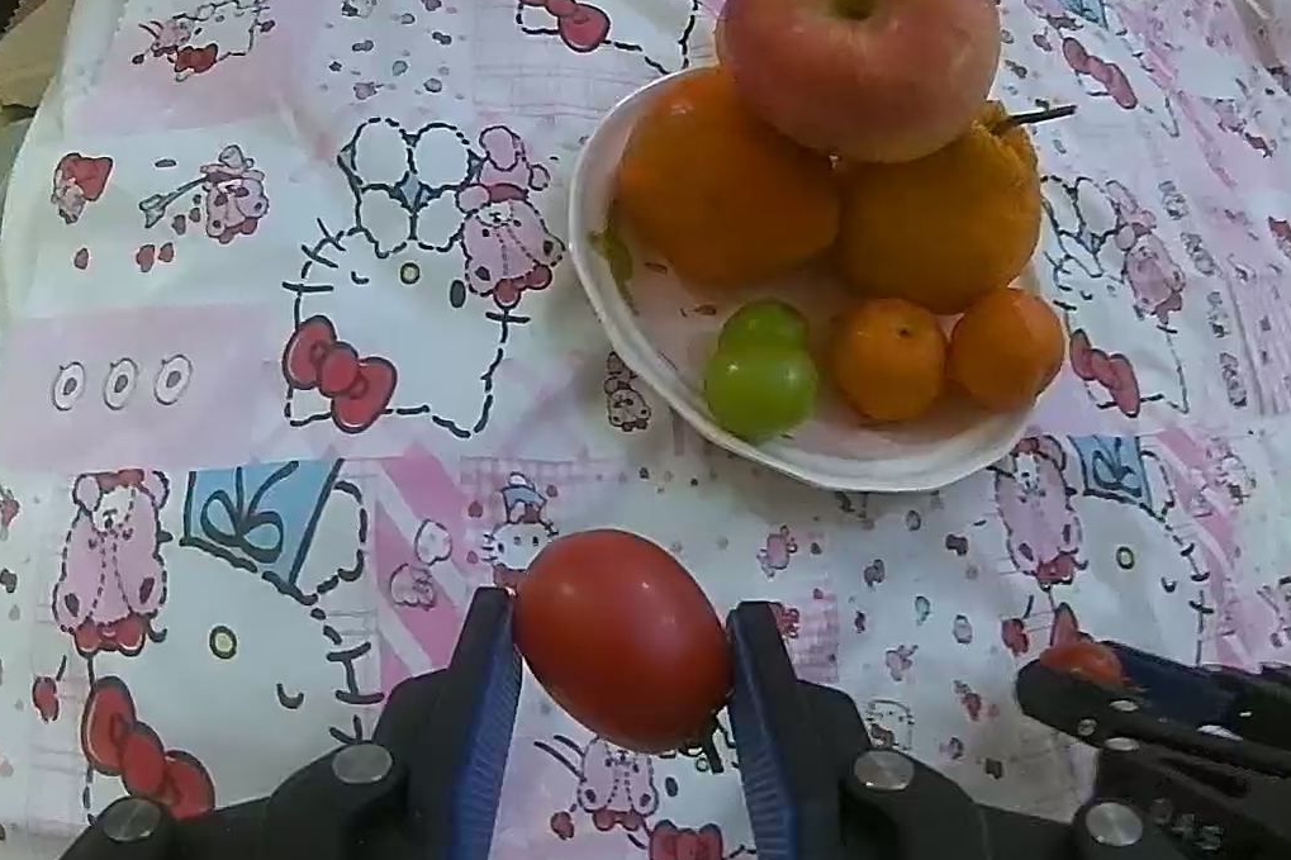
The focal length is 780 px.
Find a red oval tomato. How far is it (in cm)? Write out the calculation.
Location: (622, 633)
Edges: (539, 554), (712, 727)
Size in the image = sqrt((712 - 539)**2 + (727 - 554)**2) = 245 px
True size ~ 3.7 cm
Distance from the camera = focal length * true size / size in the image = 780 * 3.7 / 245 = 11.8 cm
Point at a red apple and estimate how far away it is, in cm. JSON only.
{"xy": [857, 29], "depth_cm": 18.5}
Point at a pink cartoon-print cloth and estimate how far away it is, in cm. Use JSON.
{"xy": [312, 321], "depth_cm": 25.2}
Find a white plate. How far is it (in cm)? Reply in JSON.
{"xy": [882, 456], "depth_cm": 26.1}
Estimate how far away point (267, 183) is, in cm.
26.9
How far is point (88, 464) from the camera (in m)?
0.22
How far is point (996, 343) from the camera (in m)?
0.24
